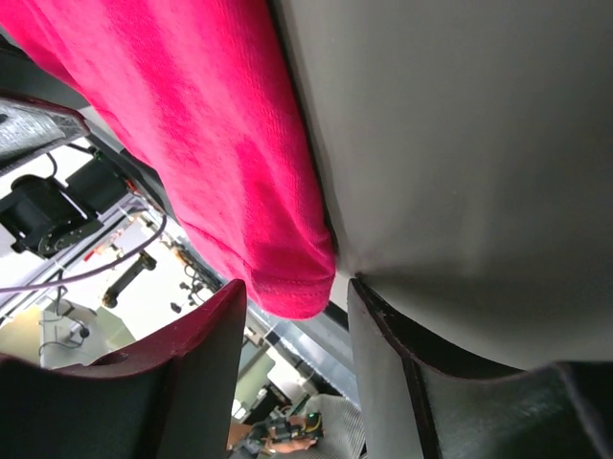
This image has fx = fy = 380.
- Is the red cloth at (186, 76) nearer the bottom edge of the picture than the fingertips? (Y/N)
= N
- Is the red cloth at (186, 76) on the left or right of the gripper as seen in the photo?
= left
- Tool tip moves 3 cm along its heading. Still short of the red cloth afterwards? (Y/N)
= N
